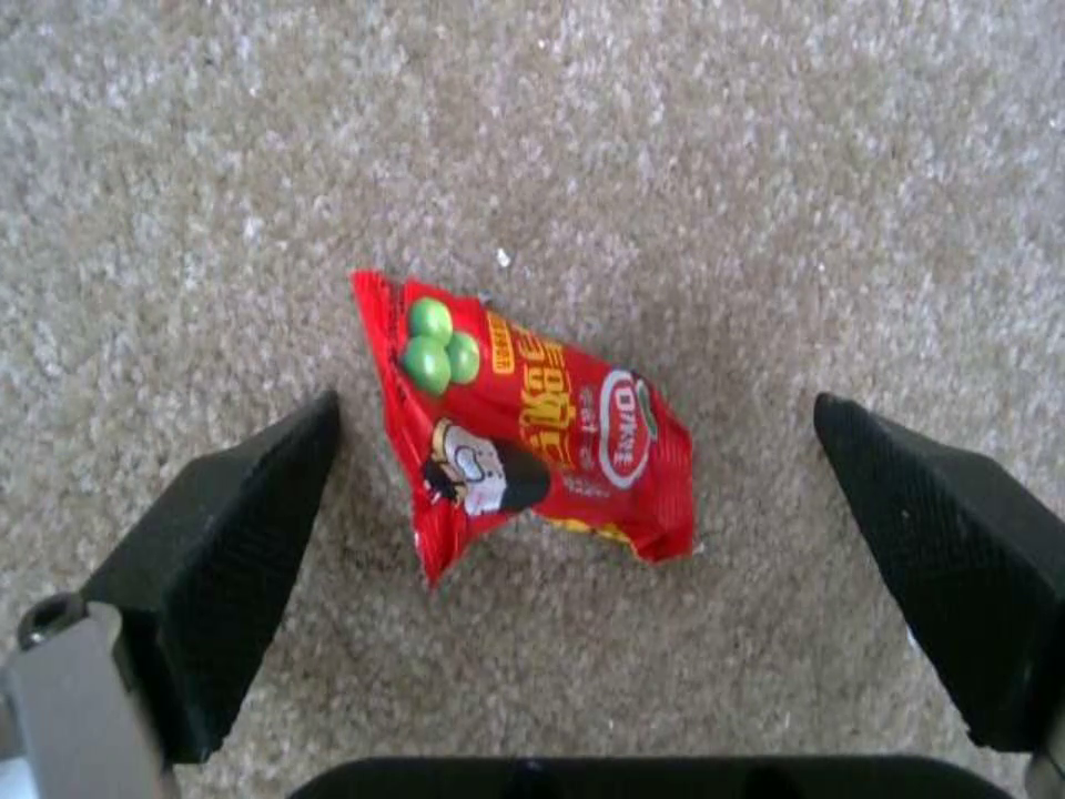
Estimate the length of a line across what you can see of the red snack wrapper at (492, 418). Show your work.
Real span ≈ 5.9 cm
Edge pixels: (386, 428), (665, 402)
Span in the image = sqrt((665 - 386)^2 + (428 - 402)^2) = 280 px
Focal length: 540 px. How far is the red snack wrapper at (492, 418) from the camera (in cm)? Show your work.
Distance from the camera = focal length * real span / span in the image = 540 * 5.9 / 280 = 11.4 cm
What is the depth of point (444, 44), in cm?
11.5
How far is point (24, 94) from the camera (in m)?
0.101
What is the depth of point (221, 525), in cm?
7.6
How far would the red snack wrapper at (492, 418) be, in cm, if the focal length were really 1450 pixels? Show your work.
Distance from the camera = focal length * real span / span in the image = 1450 * 5.9 / 280 = 30.6 cm
